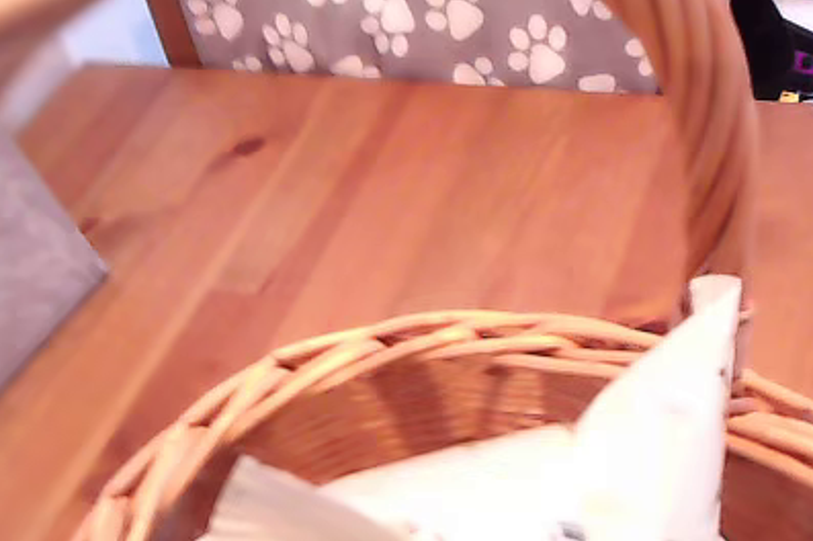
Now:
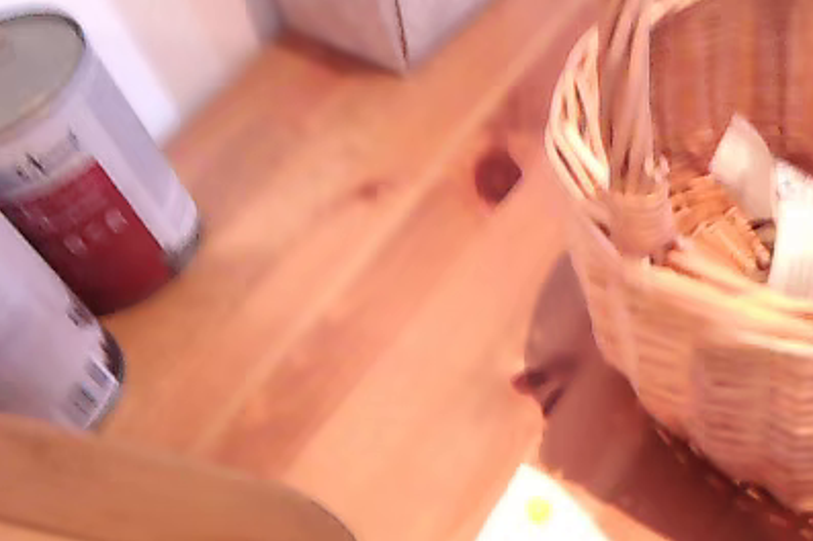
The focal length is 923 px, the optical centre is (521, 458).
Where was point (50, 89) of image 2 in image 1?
out of view
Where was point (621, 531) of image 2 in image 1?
out of view
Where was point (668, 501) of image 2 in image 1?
out of view
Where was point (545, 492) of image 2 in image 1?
out of view
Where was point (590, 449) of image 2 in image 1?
out of view
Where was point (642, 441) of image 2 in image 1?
out of view
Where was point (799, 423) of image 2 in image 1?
out of view
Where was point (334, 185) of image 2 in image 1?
out of view
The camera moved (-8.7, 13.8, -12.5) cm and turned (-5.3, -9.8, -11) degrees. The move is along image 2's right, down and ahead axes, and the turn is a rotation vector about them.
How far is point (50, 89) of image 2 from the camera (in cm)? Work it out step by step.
Same point in image 1: out of view, so can't triangulate
Depth: about 41.8 cm
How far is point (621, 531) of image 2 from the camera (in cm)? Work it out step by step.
Same point in image 1: out of view, so can't triangulate
Depth: about 37.7 cm
